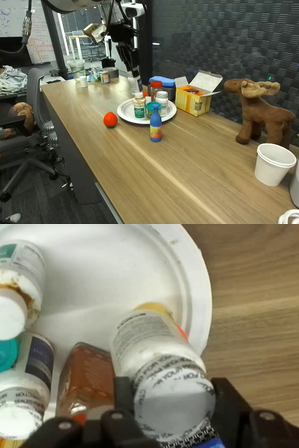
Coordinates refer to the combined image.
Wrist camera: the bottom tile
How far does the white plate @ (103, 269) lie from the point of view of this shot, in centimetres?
It's about 27.5cm away.
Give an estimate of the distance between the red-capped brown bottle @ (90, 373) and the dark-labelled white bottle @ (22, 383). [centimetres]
Around 5.3cm, point to point.
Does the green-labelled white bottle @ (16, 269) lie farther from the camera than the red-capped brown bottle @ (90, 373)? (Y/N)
N
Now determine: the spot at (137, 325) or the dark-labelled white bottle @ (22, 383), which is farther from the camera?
The more distant is the dark-labelled white bottle @ (22, 383).
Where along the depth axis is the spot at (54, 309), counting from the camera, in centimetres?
Somewhere near 28.6cm.
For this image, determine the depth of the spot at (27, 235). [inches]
It's about 9.9in away.
